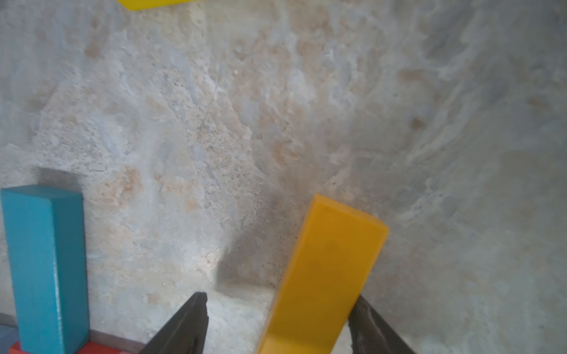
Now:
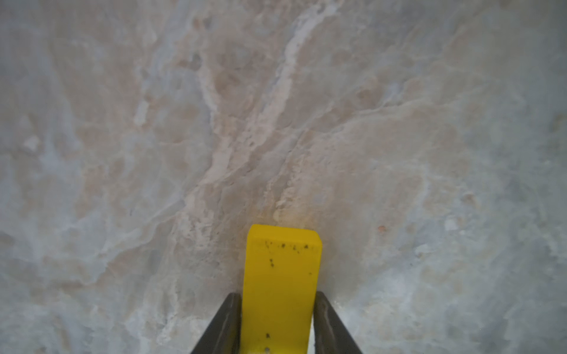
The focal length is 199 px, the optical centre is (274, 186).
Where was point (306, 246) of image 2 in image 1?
moved
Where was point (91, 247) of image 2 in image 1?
out of view
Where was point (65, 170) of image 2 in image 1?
out of view
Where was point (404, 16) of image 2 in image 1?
out of view
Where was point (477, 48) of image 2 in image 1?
out of view
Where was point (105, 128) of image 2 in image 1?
out of view
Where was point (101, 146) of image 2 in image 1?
out of view
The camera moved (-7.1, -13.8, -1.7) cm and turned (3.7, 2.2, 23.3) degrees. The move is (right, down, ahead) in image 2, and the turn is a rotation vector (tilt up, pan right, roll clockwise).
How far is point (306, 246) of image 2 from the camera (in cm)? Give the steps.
In image 1: it moved, so can't triangulate
Estimated depth ≈ 7.8 cm
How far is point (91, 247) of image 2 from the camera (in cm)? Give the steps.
In image 1: out of view, so can't triangulate
Estimated depth ≈ 9.8 cm
